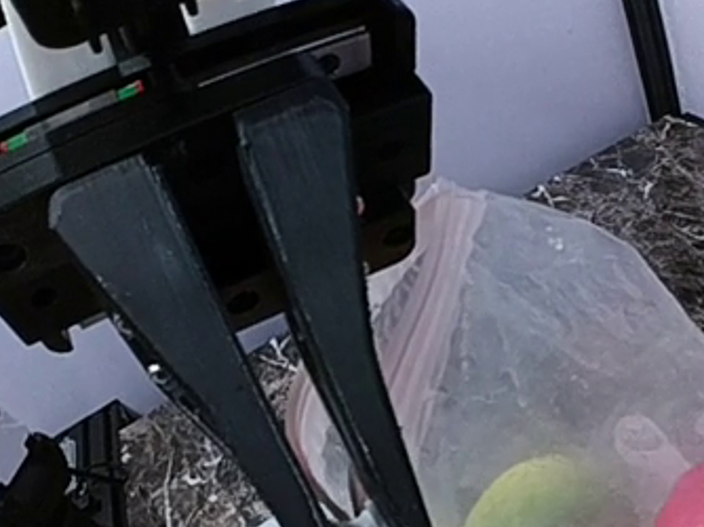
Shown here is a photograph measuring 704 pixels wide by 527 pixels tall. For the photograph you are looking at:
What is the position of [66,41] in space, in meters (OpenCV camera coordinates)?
(-0.041, -0.032, 0.094)

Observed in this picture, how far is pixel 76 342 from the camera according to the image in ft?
2.401

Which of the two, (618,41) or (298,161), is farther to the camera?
(618,41)

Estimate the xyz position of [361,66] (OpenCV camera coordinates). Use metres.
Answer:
(0.001, -0.040, 0.145)

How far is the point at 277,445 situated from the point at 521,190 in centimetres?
73.4

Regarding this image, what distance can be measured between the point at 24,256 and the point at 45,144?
0.021 metres

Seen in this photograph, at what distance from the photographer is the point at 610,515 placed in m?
0.212

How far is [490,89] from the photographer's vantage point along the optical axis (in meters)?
0.742

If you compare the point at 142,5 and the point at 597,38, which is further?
the point at 597,38

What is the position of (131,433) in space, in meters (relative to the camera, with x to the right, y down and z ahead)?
(-0.228, 0.169, 0.705)

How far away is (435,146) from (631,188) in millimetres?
208

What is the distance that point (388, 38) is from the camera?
142 mm

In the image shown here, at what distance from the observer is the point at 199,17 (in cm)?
14.4

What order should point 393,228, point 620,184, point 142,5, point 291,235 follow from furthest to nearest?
point 620,184, point 393,228, point 291,235, point 142,5

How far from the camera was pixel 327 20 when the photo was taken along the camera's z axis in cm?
14.0

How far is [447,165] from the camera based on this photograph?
763 mm

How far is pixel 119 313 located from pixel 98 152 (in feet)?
0.094

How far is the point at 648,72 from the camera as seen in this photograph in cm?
77.3

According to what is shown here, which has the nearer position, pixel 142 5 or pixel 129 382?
pixel 142 5

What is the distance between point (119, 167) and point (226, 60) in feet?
0.112

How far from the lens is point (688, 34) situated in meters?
0.704

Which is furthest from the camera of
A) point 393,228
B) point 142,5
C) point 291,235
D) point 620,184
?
point 620,184
